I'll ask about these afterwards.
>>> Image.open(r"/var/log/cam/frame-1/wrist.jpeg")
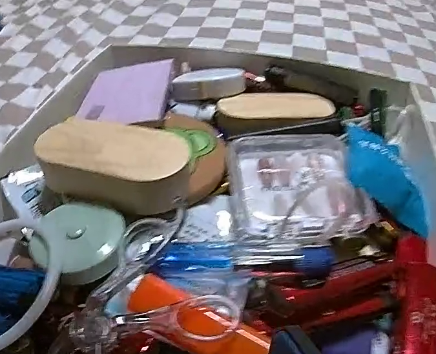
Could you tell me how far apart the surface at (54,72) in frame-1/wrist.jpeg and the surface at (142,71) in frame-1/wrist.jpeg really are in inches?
6.6

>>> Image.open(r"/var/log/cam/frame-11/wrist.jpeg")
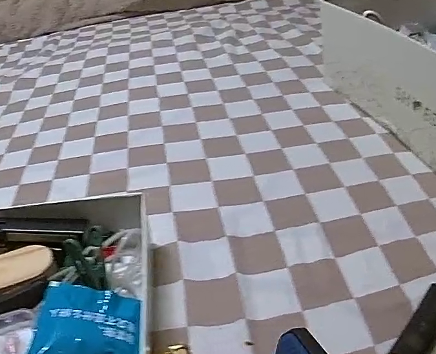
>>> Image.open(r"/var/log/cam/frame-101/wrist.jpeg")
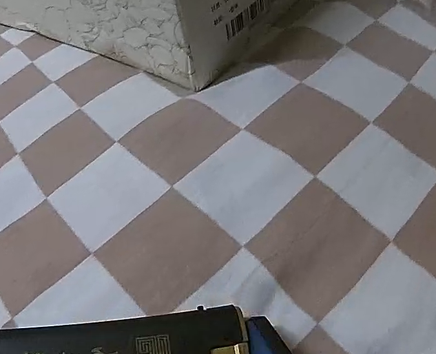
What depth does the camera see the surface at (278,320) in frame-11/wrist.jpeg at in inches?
9.6

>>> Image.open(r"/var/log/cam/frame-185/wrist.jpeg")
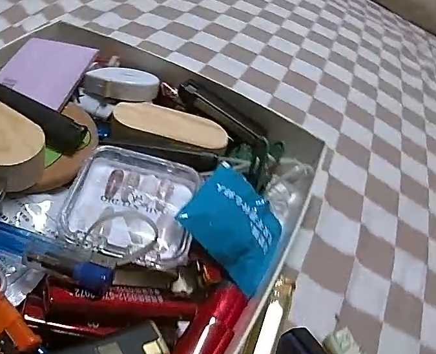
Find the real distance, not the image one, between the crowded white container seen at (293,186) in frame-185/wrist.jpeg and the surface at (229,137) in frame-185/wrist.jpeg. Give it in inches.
2.4

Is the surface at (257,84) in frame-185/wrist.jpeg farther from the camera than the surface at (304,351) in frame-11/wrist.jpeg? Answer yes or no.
yes

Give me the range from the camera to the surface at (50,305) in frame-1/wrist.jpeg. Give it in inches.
6.3

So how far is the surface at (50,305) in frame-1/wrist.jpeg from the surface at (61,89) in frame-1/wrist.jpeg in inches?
7.2

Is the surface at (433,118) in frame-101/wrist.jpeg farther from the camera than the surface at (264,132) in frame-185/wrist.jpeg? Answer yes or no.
no

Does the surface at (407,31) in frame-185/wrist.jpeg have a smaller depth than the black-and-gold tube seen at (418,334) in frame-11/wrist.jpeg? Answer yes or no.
no

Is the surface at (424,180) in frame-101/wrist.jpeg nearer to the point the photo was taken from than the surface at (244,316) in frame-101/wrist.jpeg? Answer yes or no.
no

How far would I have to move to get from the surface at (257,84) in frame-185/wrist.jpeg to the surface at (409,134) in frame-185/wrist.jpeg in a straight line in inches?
8.0

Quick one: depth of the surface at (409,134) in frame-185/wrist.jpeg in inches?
17.9

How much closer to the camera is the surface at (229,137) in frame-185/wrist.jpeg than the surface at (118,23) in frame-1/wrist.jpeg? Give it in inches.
8.5

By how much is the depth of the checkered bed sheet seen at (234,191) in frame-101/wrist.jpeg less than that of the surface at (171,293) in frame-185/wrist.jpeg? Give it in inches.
2.3

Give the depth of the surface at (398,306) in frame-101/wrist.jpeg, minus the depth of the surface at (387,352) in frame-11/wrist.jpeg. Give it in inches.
-4.1

